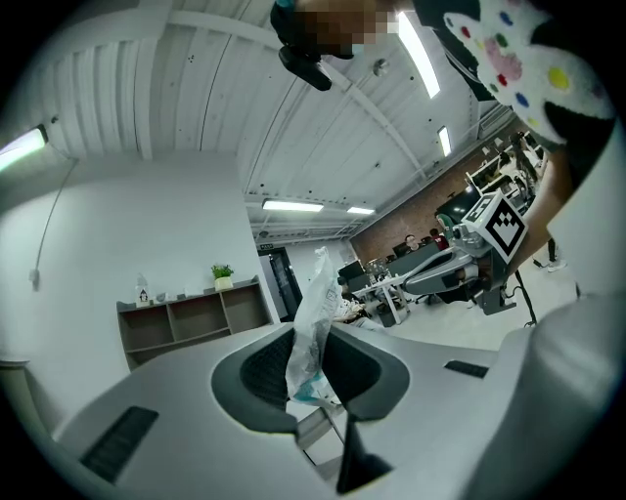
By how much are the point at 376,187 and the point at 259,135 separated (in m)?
3.23

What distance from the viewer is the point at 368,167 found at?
277.4cm

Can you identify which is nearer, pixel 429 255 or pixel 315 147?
pixel 429 255

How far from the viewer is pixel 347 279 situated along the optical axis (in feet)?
9.44

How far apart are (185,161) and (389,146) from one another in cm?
324.6

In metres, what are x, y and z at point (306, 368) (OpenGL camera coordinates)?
(-0.004, -0.089, -0.091)

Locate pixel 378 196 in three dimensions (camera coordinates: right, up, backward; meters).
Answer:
(2.033, 1.600, -4.231)

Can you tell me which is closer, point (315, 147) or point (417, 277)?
point (417, 277)

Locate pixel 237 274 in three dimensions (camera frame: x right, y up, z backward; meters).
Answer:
(-0.539, -0.192, -0.983)

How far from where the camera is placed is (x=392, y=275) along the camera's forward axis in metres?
2.15

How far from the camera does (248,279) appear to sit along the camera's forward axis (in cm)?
101.4

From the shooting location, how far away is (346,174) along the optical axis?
9.106ft

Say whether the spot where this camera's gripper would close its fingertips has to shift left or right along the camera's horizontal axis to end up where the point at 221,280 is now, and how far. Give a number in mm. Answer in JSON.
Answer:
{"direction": "left", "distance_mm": 555}

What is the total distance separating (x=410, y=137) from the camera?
2.17m

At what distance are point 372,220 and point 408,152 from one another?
2.78 m

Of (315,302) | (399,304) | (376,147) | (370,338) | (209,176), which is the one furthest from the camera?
(399,304)

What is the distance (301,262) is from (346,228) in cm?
195.7

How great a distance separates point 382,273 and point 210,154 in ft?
10.23

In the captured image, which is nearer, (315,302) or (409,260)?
(315,302)

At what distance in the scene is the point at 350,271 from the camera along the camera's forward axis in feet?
9.29

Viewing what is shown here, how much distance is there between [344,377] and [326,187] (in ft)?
10.57

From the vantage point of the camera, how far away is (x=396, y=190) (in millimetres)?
4277

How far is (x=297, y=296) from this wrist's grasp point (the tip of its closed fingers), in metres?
4.19

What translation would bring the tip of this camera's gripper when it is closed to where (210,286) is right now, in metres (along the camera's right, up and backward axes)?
(-0.677, -0.201, -0.735)

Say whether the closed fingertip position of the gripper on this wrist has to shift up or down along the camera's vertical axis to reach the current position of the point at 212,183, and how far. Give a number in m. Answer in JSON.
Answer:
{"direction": "up", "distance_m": 0.673}

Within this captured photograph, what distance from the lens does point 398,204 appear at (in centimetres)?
457.7

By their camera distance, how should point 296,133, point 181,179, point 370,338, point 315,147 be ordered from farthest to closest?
point 315,147 → point 296,133 → point 181,179 → point 370,338
